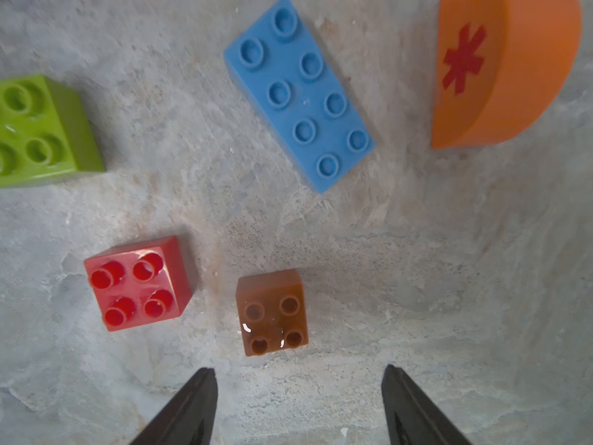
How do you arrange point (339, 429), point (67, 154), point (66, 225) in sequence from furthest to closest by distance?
point (339, 429) > point (66, 225) > point (67, 154)

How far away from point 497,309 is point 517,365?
0.160 ft

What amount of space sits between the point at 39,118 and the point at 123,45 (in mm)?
43

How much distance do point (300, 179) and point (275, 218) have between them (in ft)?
0.075

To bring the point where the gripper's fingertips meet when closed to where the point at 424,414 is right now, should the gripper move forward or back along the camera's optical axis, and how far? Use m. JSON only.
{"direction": "back", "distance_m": 0.027}

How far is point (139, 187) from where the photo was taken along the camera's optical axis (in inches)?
4.71

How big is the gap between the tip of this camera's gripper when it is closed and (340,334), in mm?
59

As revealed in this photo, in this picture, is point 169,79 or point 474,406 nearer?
point 169,79

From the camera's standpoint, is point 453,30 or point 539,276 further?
point 539,276

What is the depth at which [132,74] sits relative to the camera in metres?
0.113

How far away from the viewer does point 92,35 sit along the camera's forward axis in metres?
0.109

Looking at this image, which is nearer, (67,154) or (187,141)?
(67,154)

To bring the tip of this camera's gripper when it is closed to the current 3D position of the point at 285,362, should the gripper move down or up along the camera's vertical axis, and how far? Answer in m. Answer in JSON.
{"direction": "down", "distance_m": 0.021}

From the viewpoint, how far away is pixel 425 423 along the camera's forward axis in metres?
0.062

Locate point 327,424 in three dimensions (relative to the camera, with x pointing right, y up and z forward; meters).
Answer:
(0.020, -0.122, 0.155)

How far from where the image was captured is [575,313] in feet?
0.554

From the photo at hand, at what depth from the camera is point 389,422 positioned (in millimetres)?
83

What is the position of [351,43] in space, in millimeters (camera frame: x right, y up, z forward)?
(27, 79, 123)

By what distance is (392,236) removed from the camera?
0.141 m

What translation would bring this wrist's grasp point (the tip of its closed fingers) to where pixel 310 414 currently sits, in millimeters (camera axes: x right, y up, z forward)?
(8, -57, 59)

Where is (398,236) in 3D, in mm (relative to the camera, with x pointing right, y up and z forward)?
(58, -8, 141)

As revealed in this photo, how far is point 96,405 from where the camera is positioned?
13.2 centimetres

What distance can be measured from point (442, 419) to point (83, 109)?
169mm

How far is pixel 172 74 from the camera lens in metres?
0.115

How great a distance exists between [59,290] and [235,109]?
0.118m

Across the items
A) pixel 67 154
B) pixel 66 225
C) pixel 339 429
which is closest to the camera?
pixel 67 154

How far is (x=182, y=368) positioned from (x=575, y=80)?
0.263 metres
